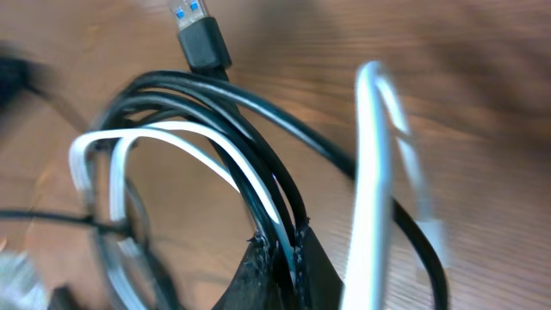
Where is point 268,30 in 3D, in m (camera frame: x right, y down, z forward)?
(-0.006, -0.155, 0.350)

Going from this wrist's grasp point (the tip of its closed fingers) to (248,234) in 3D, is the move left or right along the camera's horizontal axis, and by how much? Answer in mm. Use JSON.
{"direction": "left", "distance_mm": 26}

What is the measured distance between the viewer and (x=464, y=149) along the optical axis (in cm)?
19.8

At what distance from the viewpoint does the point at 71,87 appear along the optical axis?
31.45 inches

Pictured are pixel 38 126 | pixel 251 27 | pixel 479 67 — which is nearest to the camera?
pixel 479 67

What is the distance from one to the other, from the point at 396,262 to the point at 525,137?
120 mm

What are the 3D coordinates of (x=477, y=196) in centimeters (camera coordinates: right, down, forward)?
(13.9, 2.9, 18.8)

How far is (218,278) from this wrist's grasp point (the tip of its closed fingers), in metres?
0.252

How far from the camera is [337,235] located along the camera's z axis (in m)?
0.242

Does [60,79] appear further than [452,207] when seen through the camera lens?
Yes

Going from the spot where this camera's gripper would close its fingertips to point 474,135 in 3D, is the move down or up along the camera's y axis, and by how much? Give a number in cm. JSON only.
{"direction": "up", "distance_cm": 4.8}

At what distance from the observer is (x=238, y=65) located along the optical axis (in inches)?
14.68

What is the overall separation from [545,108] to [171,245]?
1.315ft

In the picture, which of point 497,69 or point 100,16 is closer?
point 497,69

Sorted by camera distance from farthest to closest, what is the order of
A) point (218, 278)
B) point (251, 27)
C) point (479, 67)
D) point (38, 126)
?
point (38, 126), point (251, 27), point (218, 278), point (479, 67)

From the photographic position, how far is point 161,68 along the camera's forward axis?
1.651ft

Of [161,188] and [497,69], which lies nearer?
[497,69]

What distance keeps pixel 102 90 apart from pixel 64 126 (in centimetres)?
23.5

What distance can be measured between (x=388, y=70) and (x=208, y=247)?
27.3 cm

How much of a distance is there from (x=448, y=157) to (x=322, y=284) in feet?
0.616

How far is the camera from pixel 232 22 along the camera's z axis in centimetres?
40.0

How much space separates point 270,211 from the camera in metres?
0.084

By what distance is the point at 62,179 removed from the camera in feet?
2.276

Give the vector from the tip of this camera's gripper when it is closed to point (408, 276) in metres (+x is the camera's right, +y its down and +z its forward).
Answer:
(0.100, 0.055, 0.108)

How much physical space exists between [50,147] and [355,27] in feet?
2.893

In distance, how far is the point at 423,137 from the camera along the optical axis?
0.217 m

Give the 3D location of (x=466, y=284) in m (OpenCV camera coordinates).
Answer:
(0.127, 0.086, 0.182)
